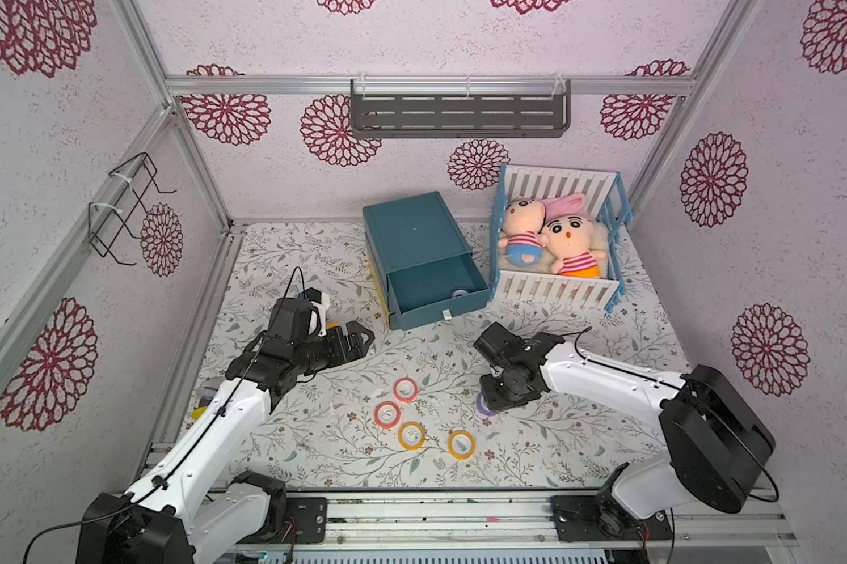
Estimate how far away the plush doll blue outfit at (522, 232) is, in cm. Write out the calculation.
Endpoints: (519, 265), (525, 198)
Real span ~ 17.1 cm
Span in the image = sqrt((525 - 519)**2 + (265 - 198)**2) = 67 px
Focal length ~ 420 px
Distance = focal length * real span / span in the image = 420 * 17.1 / 67 = 107.2 cm
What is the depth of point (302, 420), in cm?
87.3
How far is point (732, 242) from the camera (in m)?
0.88
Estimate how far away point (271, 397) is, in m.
0.57
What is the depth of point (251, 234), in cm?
121.4
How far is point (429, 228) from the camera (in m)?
0.92
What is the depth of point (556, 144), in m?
1.11
